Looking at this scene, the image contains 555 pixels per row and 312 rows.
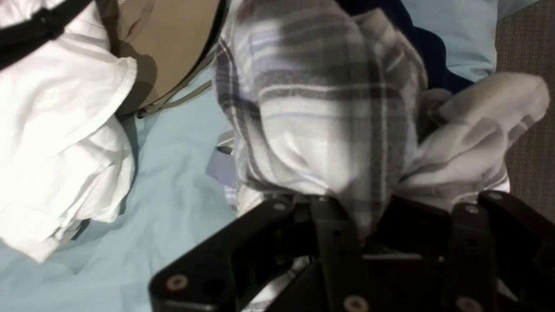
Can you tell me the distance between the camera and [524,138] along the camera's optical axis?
3.586 ft

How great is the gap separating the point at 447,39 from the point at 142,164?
387 mm

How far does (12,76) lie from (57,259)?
27.2cm

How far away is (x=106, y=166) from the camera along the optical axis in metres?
0.372

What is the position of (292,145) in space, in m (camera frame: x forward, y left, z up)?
(0.125, -0.005, 0.004)

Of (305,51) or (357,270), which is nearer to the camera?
(357,270)

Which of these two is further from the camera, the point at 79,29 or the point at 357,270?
the point at 79,29

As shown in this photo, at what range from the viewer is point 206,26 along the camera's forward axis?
348mm

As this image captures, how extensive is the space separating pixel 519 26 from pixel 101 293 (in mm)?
1348

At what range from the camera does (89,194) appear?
0.376m

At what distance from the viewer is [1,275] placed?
468 mm

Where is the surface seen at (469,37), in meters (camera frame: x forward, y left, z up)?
(0.340, -0.204, 0.127)

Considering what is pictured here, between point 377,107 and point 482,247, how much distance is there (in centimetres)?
5.4

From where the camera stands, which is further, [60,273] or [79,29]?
[60,273]

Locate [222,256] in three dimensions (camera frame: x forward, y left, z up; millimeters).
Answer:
(94, 17, -29)

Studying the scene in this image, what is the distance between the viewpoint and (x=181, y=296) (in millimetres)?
80

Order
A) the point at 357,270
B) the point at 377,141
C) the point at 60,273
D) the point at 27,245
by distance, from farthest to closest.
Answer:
the point at 60,273 → the point at 27,245 → the point at 377,141 → the point at 357,270

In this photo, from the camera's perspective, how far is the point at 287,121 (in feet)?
0.408

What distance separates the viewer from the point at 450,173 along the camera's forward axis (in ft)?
0.437

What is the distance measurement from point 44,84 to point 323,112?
1.052ft

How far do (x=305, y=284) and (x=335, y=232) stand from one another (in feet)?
0.065

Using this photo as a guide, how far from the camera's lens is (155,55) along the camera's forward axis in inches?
14.94

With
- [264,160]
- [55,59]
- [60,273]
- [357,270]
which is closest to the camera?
[357,270]
